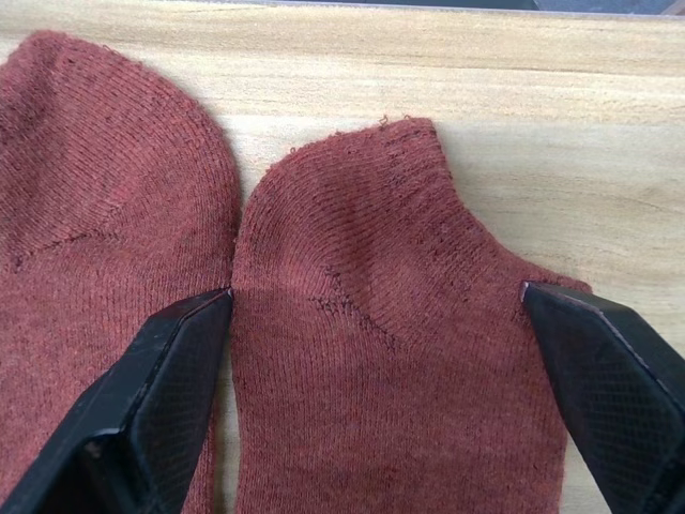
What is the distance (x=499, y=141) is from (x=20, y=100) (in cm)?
11.8

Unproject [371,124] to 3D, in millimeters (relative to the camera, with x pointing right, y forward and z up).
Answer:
(7, 109, 33)

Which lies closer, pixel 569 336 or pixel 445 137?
pixel 569 336

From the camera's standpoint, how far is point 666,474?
0.197 ft

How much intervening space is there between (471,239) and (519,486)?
0.194 feet

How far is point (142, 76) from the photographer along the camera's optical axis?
0.340ft

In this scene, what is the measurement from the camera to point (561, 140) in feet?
0.365

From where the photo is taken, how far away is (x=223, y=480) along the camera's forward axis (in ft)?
0.328

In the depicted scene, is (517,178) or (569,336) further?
(517,178)

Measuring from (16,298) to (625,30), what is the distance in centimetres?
17.1

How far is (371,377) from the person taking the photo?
9.9 centimetres

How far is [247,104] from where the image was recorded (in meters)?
0.108

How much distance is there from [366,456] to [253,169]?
2.93 inches

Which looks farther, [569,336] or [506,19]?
[506,19]

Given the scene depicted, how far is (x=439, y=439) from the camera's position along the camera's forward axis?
99 mm

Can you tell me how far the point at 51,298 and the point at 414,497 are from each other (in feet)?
0.323

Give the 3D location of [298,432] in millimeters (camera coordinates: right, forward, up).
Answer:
(-11, 97, -42)

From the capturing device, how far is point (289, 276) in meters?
0.099

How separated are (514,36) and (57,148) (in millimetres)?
121

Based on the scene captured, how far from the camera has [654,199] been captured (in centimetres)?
11.2

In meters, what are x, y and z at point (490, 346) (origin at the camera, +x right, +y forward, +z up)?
(0.034, 0.099, -0.022)
